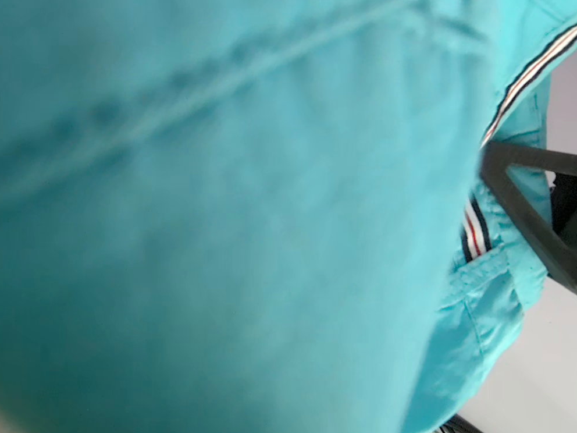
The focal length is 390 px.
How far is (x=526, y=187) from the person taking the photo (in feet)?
0.656

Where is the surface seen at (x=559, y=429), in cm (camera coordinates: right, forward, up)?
(38.8, 62.7, -28.2)

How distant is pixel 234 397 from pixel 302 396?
0.73 inches

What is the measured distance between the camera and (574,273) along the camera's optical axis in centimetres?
18.9

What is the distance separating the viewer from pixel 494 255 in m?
0.207

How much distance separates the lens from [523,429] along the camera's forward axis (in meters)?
0.662

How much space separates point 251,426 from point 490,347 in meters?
0.177

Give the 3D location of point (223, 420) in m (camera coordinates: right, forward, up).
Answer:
(-0.013, 0.079, -0.036)

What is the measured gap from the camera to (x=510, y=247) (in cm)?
21.1

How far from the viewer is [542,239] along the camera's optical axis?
0.193m

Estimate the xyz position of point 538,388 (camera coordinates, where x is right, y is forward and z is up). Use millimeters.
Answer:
(359, 620, -227)

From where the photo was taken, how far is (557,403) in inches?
24.13

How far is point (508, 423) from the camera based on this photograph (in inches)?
26.54

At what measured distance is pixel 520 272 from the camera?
215 millimetres
